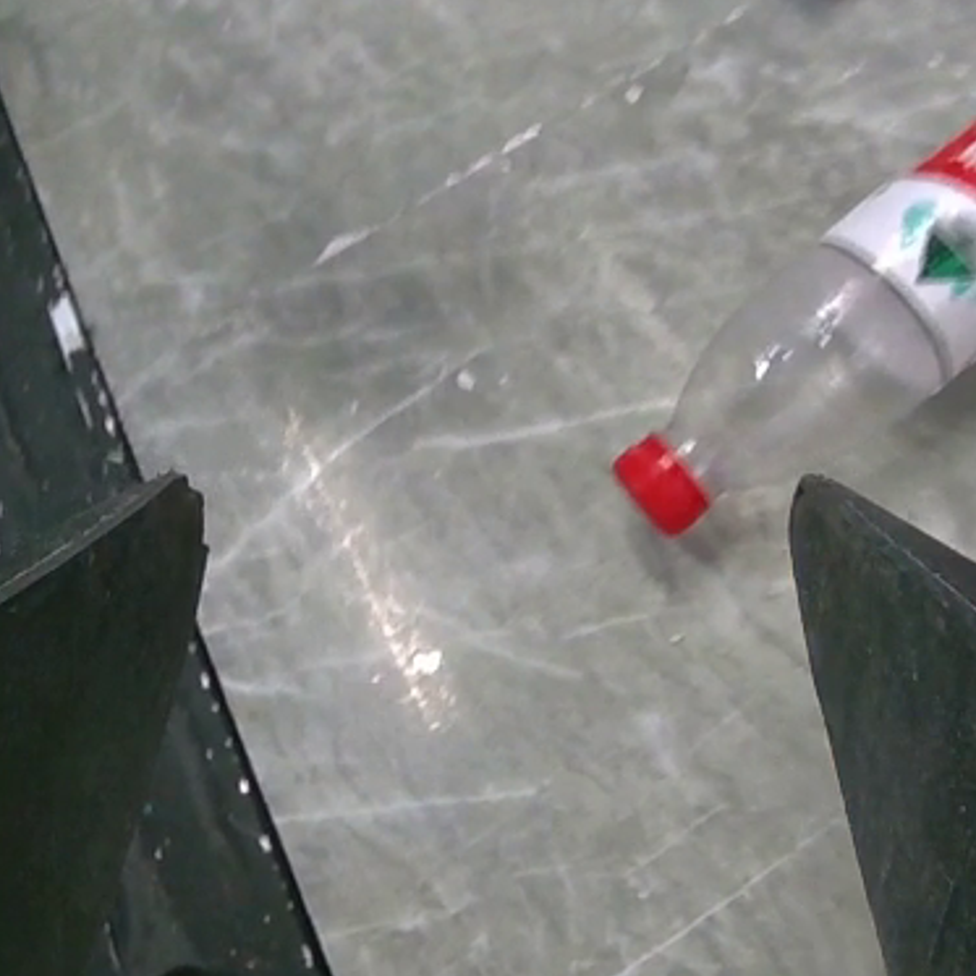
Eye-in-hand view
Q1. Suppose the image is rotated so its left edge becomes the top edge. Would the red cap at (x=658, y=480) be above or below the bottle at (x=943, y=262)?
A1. above

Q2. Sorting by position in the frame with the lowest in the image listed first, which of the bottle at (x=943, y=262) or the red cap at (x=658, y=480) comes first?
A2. the red cap

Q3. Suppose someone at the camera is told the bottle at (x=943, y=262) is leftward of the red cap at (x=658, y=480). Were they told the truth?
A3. no

